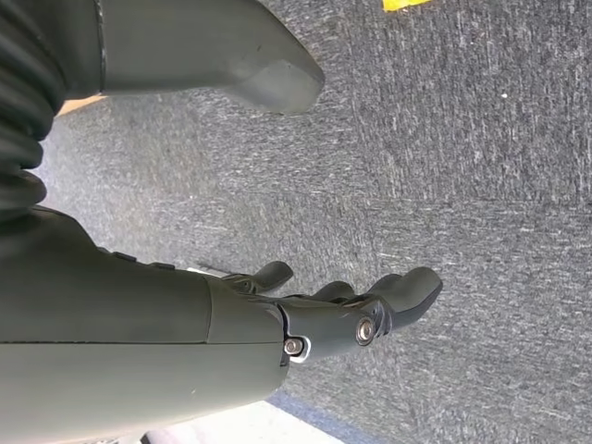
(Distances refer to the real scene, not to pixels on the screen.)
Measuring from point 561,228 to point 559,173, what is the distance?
6.6cm

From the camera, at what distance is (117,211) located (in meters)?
1.276

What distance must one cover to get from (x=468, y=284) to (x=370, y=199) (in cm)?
18.6

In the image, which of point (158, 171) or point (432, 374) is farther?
point (158, 171)

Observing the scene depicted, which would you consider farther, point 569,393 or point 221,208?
point 221,208

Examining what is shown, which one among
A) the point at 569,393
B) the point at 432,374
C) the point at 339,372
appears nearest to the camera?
the point at 569,393

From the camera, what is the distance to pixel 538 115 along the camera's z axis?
0.399 m

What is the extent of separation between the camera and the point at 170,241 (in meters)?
1.111

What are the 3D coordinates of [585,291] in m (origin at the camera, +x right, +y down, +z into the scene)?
(0.337, 0.081, 0.432)

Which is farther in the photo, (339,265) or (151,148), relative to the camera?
(151,148)

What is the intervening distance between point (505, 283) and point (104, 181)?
1.160 meters

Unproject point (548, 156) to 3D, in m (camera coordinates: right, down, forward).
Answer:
(0.272, -0.071, 0.407)

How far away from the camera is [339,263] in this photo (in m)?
0.697

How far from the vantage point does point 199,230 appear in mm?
979

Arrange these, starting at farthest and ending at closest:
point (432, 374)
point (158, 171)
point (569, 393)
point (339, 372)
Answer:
point (158, 171) > point (339, 372) > point (432, 374) > point (569, 393)

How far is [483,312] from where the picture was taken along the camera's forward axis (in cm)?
53.6

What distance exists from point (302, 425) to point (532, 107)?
0.903m

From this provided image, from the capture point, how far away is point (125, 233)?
4.280ft

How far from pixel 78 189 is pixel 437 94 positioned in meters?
1.333

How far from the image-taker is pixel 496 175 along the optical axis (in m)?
0.453

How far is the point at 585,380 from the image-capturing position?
0.471 m

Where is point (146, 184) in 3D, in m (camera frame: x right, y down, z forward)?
(-0.385, -0.097, 1.069)

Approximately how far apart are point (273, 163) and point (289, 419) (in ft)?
2.268
